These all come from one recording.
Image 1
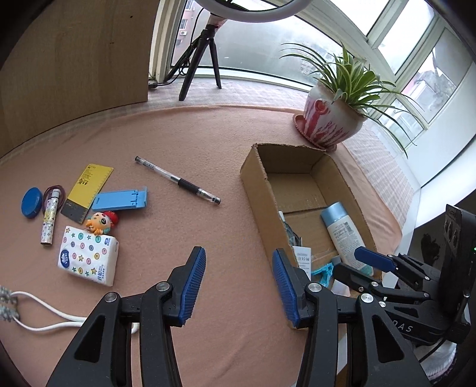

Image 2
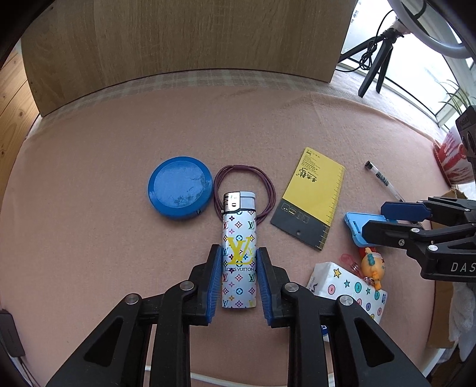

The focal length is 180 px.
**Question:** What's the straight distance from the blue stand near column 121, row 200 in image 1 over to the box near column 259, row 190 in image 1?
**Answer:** The distance is about 18.1 cm.

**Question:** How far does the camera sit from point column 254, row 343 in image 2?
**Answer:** Depth: 10.4 cm.

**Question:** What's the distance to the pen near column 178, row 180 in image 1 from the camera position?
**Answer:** I'd say 24.6 cm.

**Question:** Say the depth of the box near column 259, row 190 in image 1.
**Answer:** 23.8 cm or so.

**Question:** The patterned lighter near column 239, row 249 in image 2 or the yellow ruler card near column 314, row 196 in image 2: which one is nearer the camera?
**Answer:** The patterned lighter, by the look of it.

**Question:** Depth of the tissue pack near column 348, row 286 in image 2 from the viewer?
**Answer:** About 10.0 cm from the camera.

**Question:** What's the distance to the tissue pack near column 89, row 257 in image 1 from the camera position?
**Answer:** It's about 13.9 cm away.

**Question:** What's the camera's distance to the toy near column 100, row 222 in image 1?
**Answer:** It's roughly 16.0 cm from the lens.

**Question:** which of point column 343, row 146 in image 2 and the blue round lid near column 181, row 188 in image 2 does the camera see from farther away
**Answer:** That would be point column 343, row 146 in image 2.

